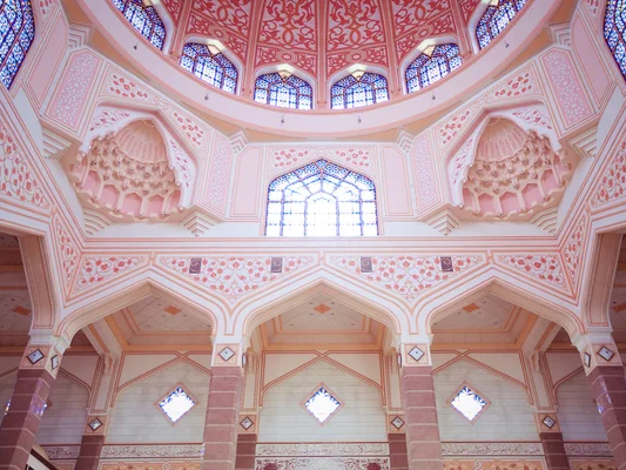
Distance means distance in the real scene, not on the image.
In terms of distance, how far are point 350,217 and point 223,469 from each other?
5868 mm

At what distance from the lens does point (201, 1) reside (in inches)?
583

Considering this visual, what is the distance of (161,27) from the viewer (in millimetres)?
13938

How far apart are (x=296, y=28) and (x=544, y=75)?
7297mm

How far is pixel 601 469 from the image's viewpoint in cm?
1194

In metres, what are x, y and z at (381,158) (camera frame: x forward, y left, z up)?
(13.20, -1.61, 1.81)

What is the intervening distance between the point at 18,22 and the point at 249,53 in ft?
22.3

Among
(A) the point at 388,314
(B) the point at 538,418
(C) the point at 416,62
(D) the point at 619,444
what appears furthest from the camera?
(C) the point at 416,62

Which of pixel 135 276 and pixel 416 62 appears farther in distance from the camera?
pixel 416 62

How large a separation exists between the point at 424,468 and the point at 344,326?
5.32 metres

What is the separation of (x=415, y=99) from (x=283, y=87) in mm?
3695

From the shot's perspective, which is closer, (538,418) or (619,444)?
(619,444)

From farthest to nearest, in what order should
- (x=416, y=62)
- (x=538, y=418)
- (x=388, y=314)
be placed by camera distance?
(x=416, y=62) > (x=538, y=418) > (x=388, y=314)

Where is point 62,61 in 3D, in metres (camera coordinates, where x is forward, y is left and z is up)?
(10.49, 4.62, 3.20)

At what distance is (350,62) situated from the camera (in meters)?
15.5

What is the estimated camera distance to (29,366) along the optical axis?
9682 mm

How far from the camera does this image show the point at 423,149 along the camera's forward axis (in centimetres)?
1291

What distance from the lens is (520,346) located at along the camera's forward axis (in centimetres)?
1346

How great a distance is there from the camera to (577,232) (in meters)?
10.1

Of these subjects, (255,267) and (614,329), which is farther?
(614,329)

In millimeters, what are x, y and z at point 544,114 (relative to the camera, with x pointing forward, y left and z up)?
(10932, -4545, 2365)

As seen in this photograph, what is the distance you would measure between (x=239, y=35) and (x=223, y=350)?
30.0ft

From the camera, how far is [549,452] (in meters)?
12.1
